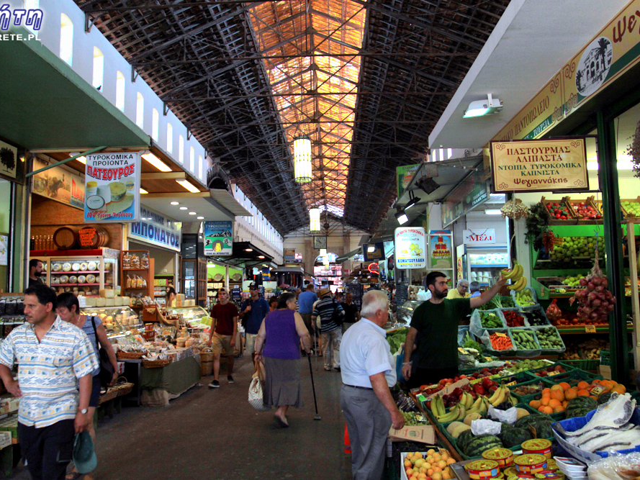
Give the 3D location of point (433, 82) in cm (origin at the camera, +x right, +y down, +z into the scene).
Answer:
(312, -433, 1380)

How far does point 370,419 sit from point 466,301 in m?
1.77

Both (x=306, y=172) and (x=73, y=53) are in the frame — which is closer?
(x=73, y=53)

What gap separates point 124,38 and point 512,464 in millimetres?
11056

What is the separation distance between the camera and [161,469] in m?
4.48

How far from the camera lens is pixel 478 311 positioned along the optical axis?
674 centimetres

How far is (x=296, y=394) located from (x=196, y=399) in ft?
7.43

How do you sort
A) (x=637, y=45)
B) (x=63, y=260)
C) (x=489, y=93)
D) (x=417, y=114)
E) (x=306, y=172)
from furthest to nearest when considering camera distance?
(x=417, y=114)
(x=306, y=172)
(x=63, y=260)
(x=489, y=93)
(x=637, y=45)

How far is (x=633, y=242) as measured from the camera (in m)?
4.75

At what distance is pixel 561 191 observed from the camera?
5.14 meters

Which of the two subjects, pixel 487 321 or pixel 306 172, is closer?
pixel 487 321

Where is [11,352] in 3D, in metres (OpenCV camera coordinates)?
(-1.97, 0.71, 3.14)

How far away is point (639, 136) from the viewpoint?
12.9ft

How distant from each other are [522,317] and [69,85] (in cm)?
604

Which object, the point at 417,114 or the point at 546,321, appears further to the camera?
the point at 417,114

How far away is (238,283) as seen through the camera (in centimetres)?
2672

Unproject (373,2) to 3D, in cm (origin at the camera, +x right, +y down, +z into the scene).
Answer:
(119, -525, 1108)

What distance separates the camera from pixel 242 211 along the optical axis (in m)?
14.2

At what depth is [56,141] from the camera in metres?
7.14

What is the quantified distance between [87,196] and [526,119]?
20.1ft

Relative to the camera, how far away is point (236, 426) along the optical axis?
19.8 feet

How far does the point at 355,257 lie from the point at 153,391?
2890 cm

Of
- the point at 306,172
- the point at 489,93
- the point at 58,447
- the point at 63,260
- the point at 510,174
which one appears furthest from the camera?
the point at 306,172
